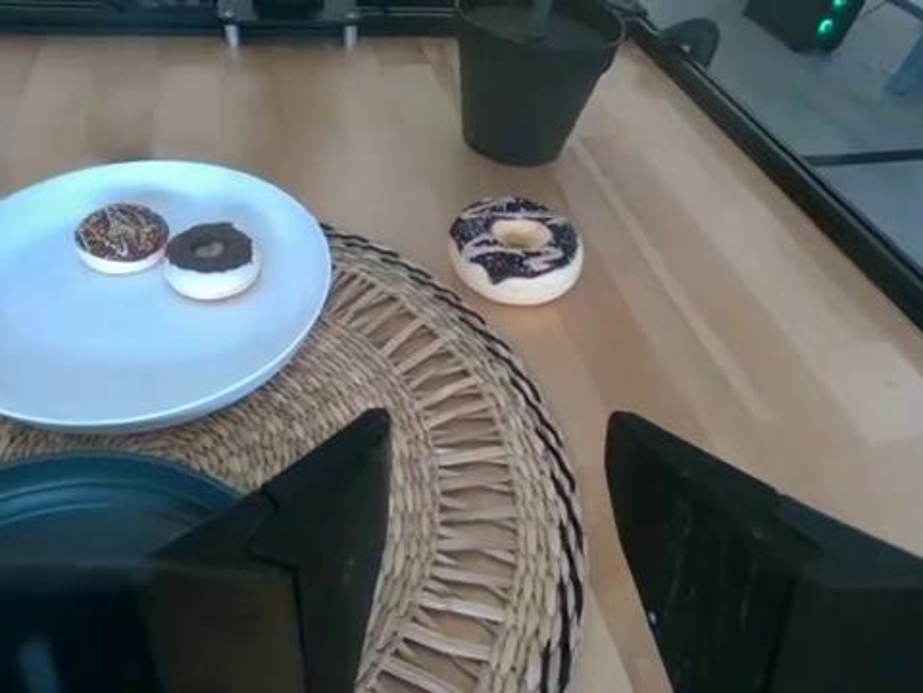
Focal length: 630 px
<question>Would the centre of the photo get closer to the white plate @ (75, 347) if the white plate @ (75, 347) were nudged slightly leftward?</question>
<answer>no</answer>
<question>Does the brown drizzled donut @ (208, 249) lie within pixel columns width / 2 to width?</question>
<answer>no</answer>
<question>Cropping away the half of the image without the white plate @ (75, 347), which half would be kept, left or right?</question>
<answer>left</answer>
